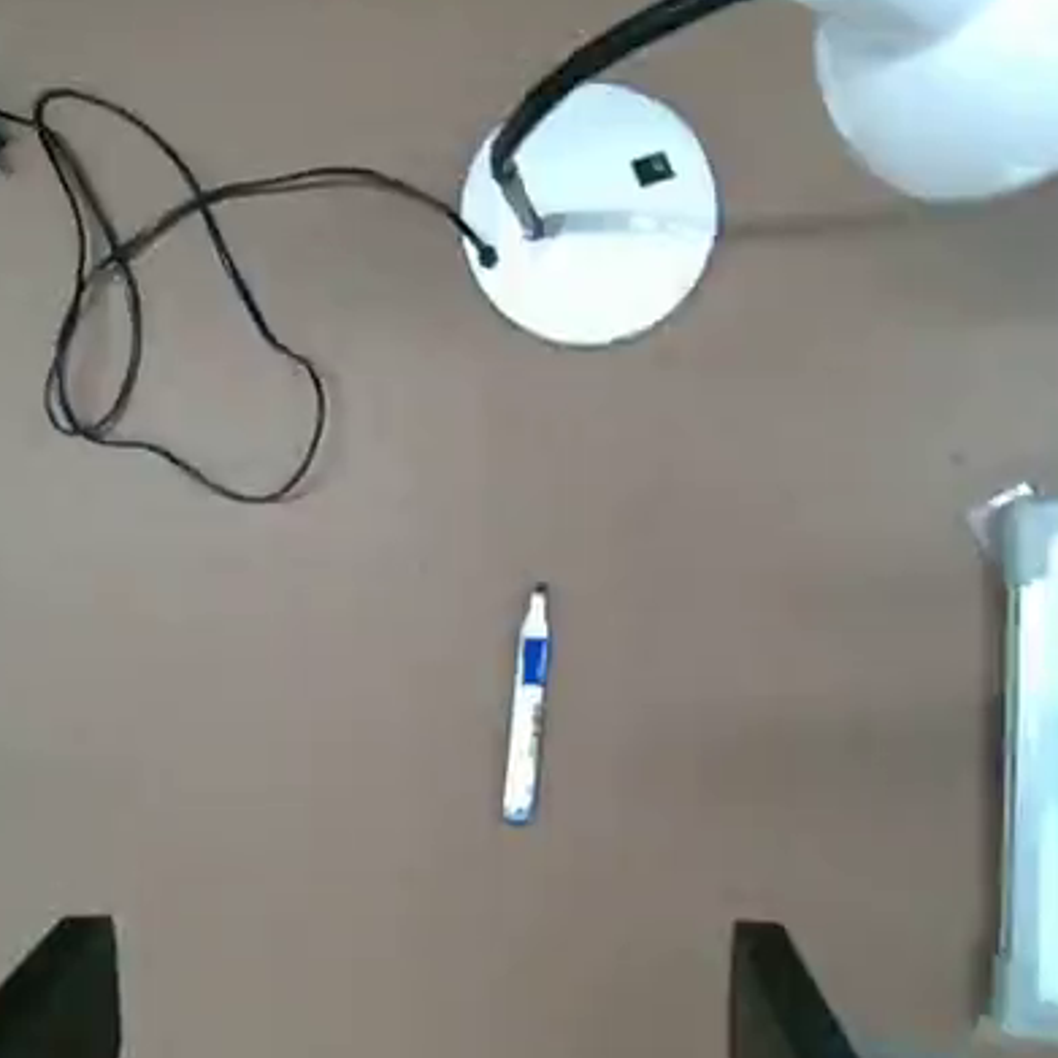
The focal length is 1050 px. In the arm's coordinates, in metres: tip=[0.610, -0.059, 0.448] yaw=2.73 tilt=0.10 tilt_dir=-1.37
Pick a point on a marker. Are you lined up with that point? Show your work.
Marker: at (529, 710)
Going straight down, the gripper lands at: (529, 652)
Error right in the image ≈ 0.000 m
Error up in the image ≈ -0.032 m
Image right, in the arm's axes = (cos(yaw), sin(yaw)) = (cos(2.73), sin(2.73)) = (-0.916, 0.400)
Image up, in the arm's axes = (-sin(yaw), cos(yaw)) = (-0.400, -0.916)
Move = error right · image right + error up · image up = 0.000 · (-0.916, 0.400) + (-0.032) · (-0.400, -0.916) = (0.013, 0.029) m
Target = tip + move = (0.610, -0.059) + (0.013, 0.029) = (0.623, -0.030) m
Length of the move = √(0.013² + 0.029²) = 0.032 m
Lined up (within 0.02 m)? 0.032 ≥ 0.02, so no
